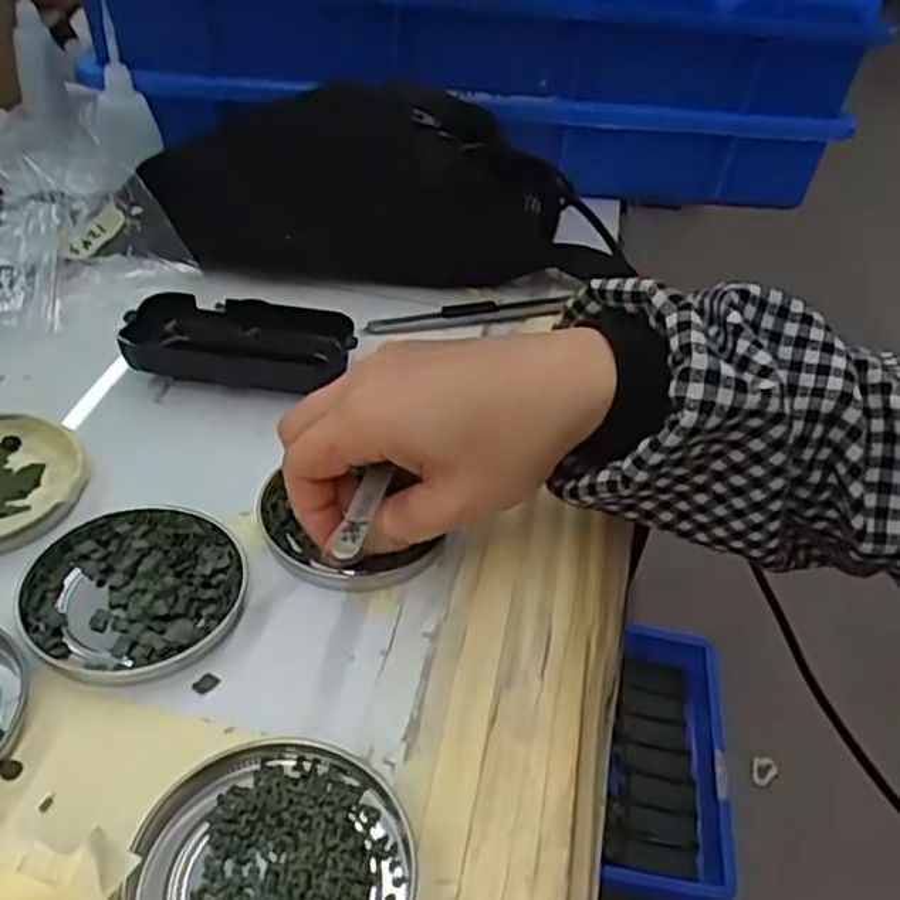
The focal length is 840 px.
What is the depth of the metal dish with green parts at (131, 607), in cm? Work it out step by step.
Edges: (16, 595), (245, 595)
Real size ≈ 8.6 cm
Size in pixels = 245 − 16 = 229 px
Depth = focal length × real size / size in pixels = 840 × 8.6 / 229 = 31.5 cm
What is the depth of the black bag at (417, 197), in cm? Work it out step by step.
Edges: (138, 175), (590, 209)
Real size ≈ 27.1 cm
Size in pixels = √((590 − 138)² + (209 − 175)²) = 453 px
Depth = focal length × real size / size in pixels = 840 × 27.1 / 453 = 50.3 cm
